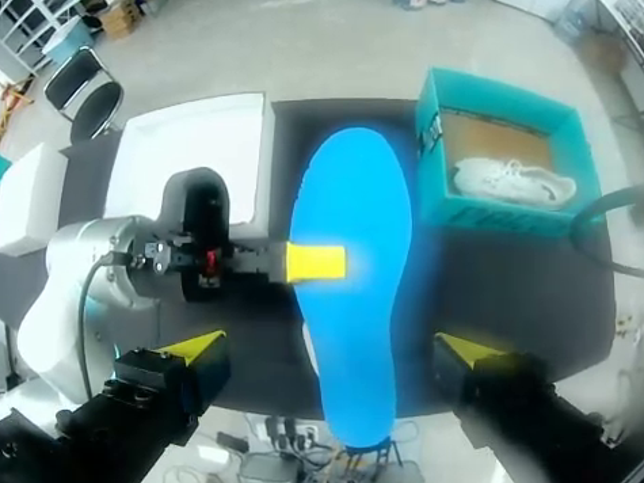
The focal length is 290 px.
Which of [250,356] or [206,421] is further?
[206,421]

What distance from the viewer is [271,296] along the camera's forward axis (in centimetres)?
55.2

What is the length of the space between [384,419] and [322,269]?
0.413 feet

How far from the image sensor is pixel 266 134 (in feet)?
1.81

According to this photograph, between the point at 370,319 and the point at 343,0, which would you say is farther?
the point at 343,0

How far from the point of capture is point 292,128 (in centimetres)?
61.7

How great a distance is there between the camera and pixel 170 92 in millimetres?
1602

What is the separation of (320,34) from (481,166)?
67.93 inches

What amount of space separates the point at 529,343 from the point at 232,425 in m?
1.36

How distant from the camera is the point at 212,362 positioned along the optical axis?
96mm

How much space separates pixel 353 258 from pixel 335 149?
0.277 feet

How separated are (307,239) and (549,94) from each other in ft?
7.80

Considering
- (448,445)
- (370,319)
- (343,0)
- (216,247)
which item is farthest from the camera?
(343,0)

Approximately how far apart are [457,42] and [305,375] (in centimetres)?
223.6

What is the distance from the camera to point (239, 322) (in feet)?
1.79

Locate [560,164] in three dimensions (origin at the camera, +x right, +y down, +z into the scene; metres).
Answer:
(0.602, -0.190, 0.519)

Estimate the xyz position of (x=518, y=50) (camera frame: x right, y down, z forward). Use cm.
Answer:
(157.7, -153.4, 151.6)

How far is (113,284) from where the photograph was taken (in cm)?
20.9

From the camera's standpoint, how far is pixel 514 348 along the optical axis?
1.624 feet

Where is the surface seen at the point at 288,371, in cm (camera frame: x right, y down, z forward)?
(-6.9, 25.6, 52.4)

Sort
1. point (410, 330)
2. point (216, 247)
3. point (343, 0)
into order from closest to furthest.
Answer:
1. point (216, 247)
2. point (410, 330)
3. point (343, 0)

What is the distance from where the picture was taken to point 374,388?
188mm

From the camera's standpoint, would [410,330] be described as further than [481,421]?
Yes
